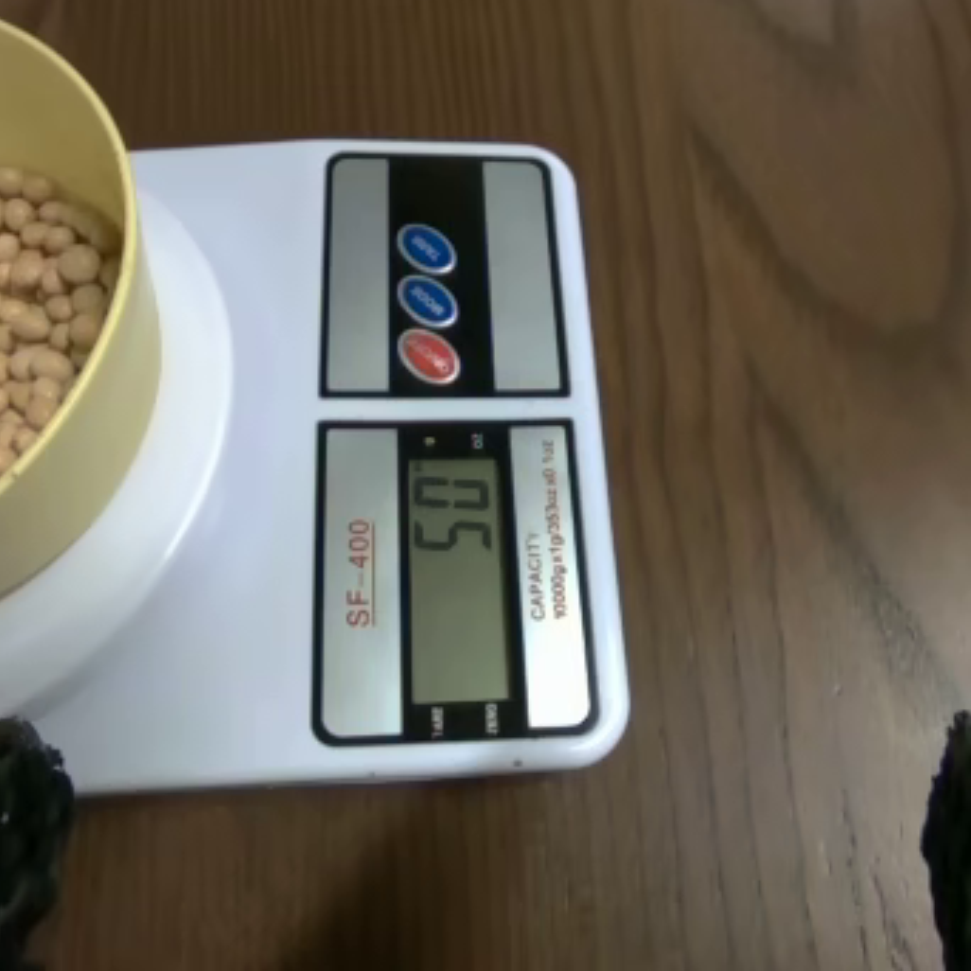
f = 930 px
Would a 3.4 cm slot accommodate the display at (458,662) widthwise?

Yes

How long is the display at (458,662) at its longest point, in cm?

It's 5.0 cm long.

How far is the display at (458,662) from where the picture was taken, in cm?

Depth: 18.4 cm.

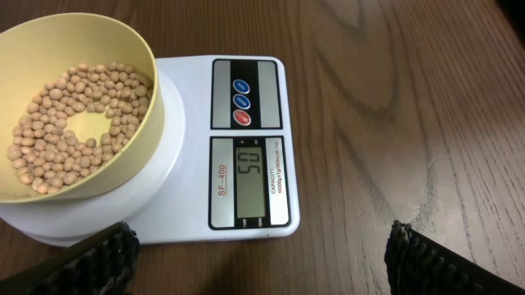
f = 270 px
How far is the bowl at (57,41) from where the picture was taken, in cm?

Depth: 17.7 cm.

